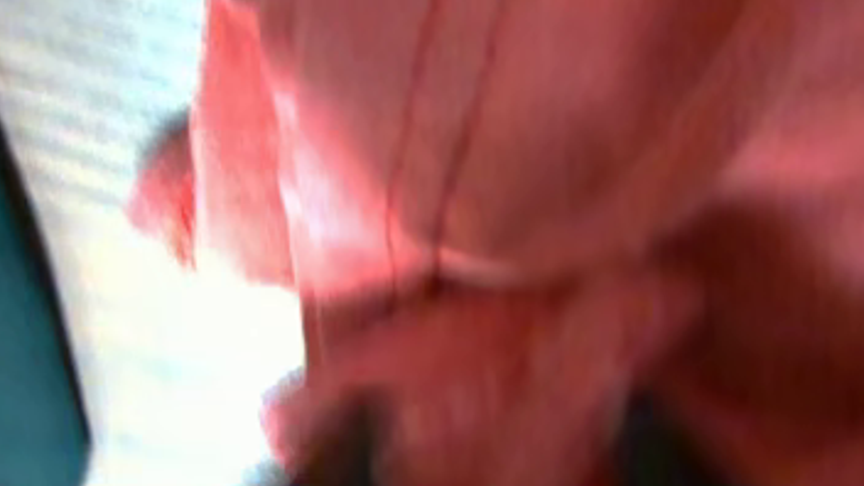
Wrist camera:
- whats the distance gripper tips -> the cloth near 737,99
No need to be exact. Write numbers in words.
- five centimetres
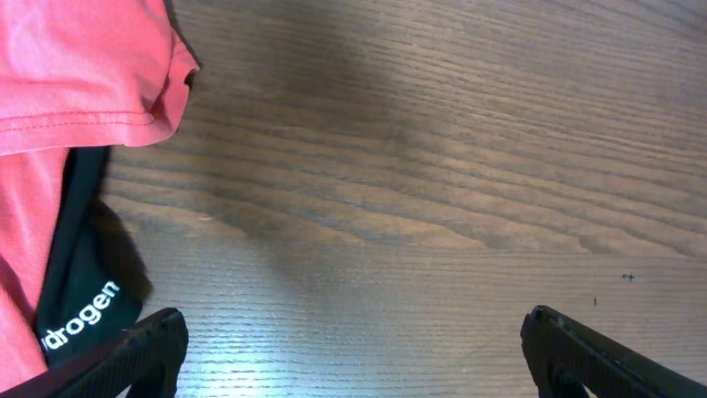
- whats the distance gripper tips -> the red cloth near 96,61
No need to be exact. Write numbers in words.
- nineteen centimetres
